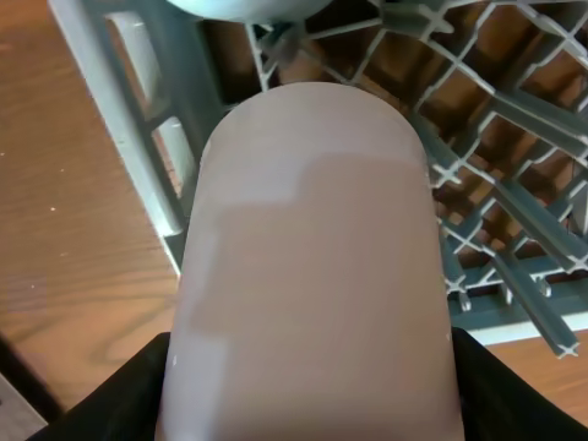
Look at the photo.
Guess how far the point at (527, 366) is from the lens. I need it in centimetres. 32.4 centimetres
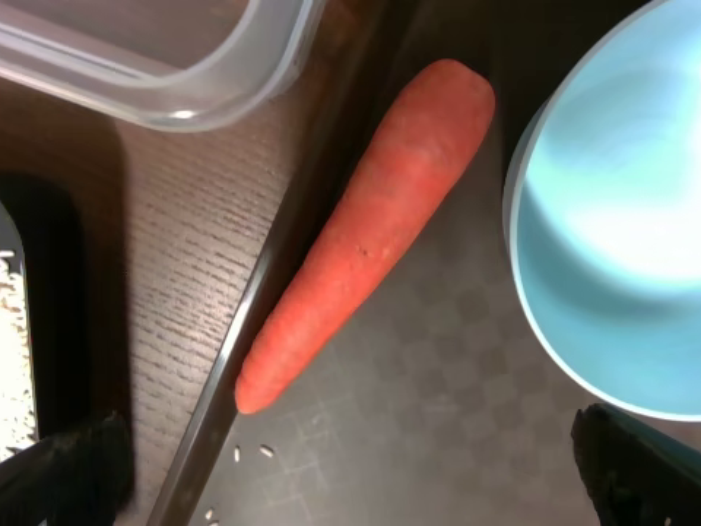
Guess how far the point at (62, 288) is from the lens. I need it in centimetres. 15.9 centimetres
